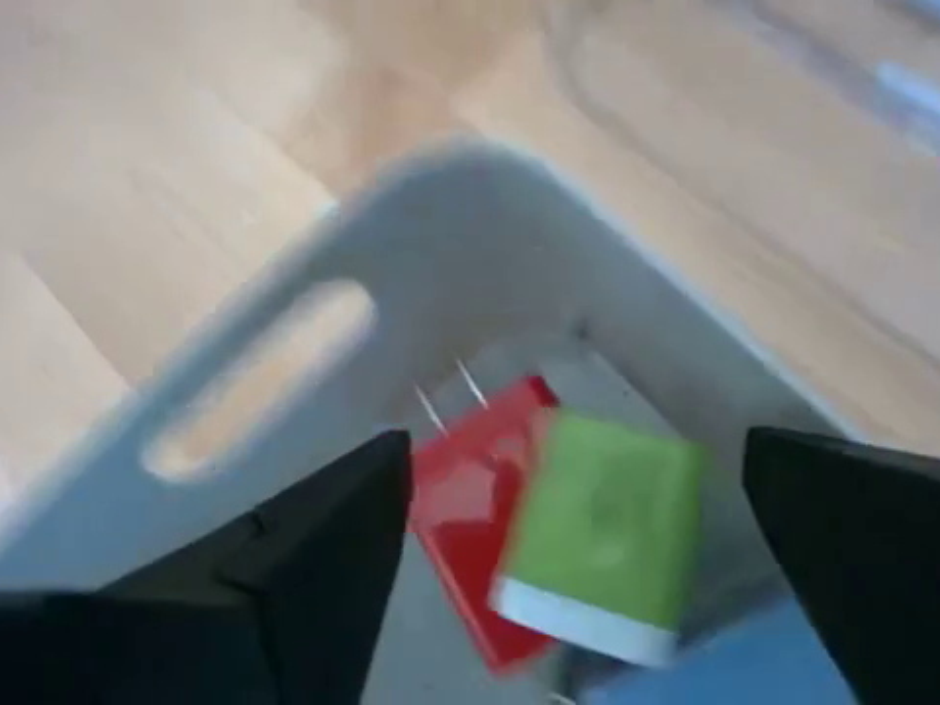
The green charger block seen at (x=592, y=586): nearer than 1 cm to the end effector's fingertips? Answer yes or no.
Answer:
No
